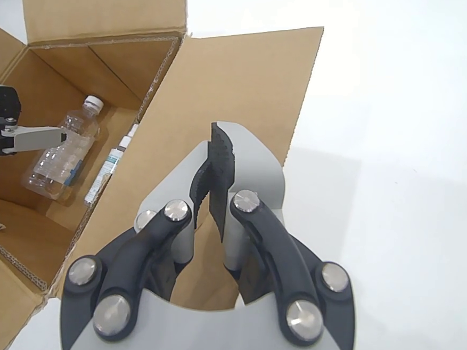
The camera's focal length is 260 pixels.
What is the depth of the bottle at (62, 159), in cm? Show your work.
Real span ≈ 17.7 cm
Edges: (39, 193), (102, 102)
Apparent span = sqrt((102 - 39)^2 + (193 - 102)^2) = 111 px
Depth = focal length * real span / apparent span = 260 * 17.7 / 111 = 41.5 cm
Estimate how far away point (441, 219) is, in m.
0.227
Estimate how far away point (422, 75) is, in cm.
29.3
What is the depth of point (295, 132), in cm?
32.4
